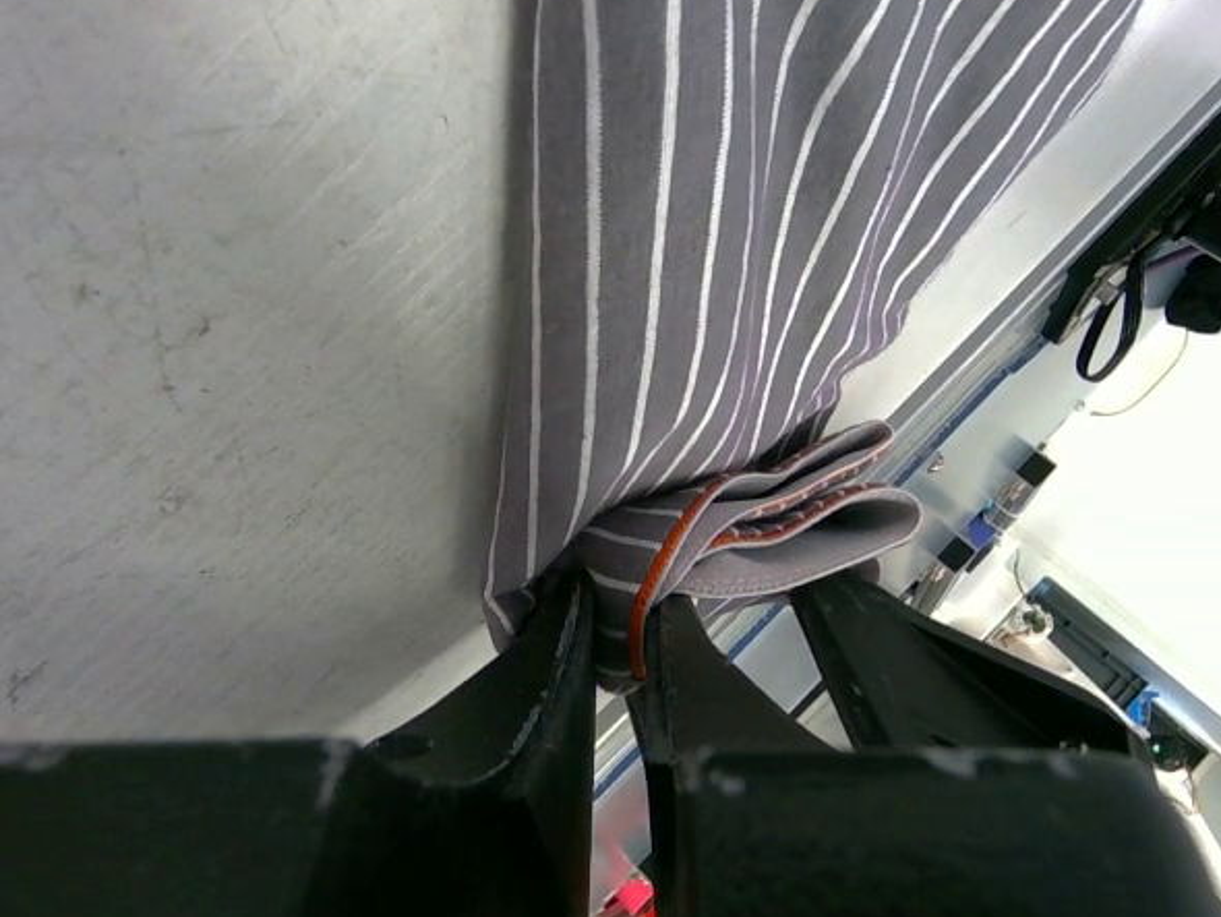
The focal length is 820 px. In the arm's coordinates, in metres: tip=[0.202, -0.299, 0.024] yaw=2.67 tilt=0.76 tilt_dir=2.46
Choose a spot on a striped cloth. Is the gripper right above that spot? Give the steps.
Striped cloth: at (760, 162)
Going straight down, the gripper lands at: (582, 535)
Gap right in the picture ~ 0.029 m
Gap up in the picture ~ 0.073 m
Picture right, in the arm's axes = (cos(yaw), sin(yaw)) = (cos(2.67), sin(2.67)) = (-0.891, 0.454)
Picture up, in the arm's axes = (-sin(yaw), cos(yaw)) = (-0.454, -0.891)
Move = gap right * picture right + gap up * picture up = 0.029 * (-0.891, 0.454) + 0.073 * (-0.454, -0.891) = (-0.059, -0.052) m
Goal = tip + move = (0.202, -0.299) + (-0.059, -0.052) = (0.143, -0.351) m
Distance to move = sqrt((-0.059)**2 + (-0.052)**2) = 0.079 m
Lined up (within 0.02 m)? 0.079 >= 0.02, so no
